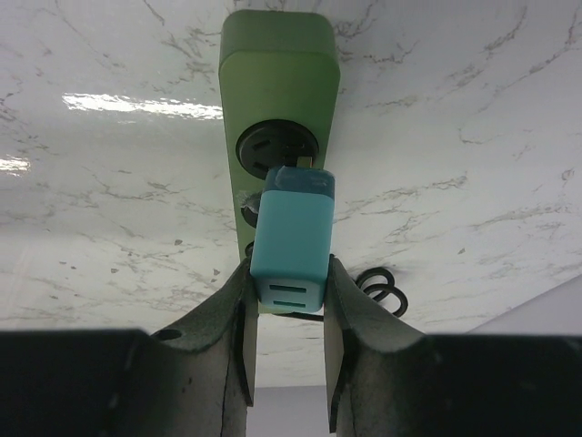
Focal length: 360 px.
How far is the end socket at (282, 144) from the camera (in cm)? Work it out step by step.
Actual size ≈ 3.6 cm
Opposite edges: (236, 157), (314, 136)
Apparent size = √((314 - 236)² + (157 - 136)²) = 81 px
Distance from the camera = focal length · actual size / apparent size = 360 · 3.6 / 81 = 16.0 cm
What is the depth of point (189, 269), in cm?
32.8
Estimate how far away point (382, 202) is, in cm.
25.2
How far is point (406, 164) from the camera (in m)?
0.220
